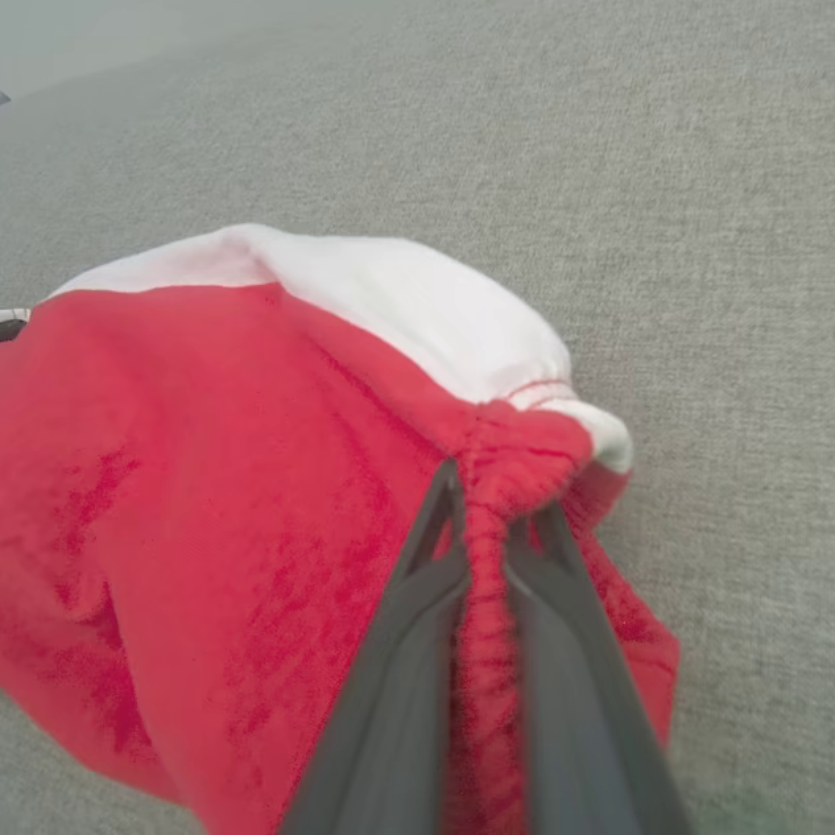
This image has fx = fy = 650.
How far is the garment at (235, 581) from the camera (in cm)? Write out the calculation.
Actual size ≈ 12.4 cm
Opposite edges: (146, 789), (383, 239)
Size in pixels = sqrt((383 - 146)^2 + (789 - 239)^2) = 599 px
Distance from the camera = focal length * actual size / size in pixels = 650 * 12.4 / 599 = 13.5 cm
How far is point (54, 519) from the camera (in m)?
0.137
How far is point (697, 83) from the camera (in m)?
0.199
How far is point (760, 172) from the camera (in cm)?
17.1
